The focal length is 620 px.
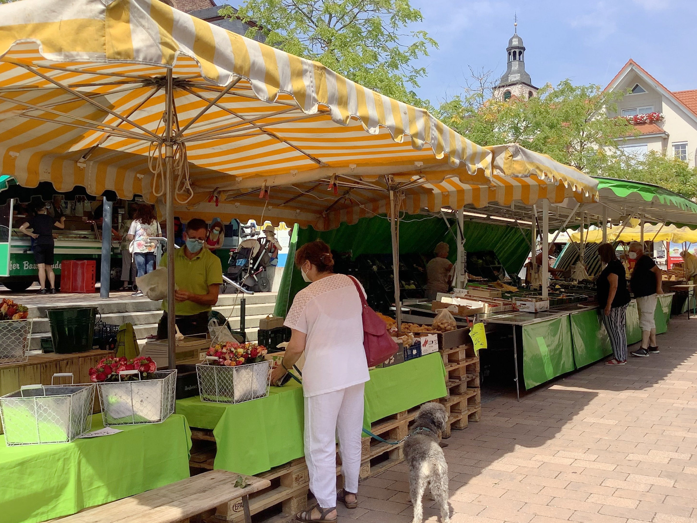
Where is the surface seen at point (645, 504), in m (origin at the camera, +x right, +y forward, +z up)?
(2.10, 4.36, -1.72)

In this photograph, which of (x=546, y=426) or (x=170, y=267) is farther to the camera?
(x=546, y=426)

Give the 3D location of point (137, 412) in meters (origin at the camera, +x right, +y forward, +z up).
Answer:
(-1.09, 3.18, -0.78)

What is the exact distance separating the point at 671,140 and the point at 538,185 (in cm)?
3987

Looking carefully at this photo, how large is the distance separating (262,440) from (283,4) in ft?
60.1

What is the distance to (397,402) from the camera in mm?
5223

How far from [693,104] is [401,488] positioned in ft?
150

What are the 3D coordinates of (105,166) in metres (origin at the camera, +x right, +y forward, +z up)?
(-2.16, 5.46, 0.84)

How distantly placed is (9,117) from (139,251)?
7.02 meters

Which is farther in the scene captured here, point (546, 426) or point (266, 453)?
point (546, 426)

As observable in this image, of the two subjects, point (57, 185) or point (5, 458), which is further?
point (57, 185)

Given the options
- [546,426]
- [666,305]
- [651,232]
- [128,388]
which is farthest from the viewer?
[651,232]

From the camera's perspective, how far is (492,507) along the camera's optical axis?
169 inches

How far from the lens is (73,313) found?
372 cm

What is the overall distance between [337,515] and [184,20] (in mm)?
3248

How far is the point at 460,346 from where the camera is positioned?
6605 millimetres

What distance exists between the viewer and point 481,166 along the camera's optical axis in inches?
202

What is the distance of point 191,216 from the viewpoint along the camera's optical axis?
6.75 metres

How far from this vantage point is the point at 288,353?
13.1 ft

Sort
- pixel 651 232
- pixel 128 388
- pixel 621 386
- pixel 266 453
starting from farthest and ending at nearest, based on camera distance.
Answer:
pixel 651 232 > pixel 621 386 > pixel 266 453 > pixel 128 388

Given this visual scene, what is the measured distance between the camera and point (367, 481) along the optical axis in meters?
4.85

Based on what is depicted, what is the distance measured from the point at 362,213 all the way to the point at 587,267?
10322 millimetres

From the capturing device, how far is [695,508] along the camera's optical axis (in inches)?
168
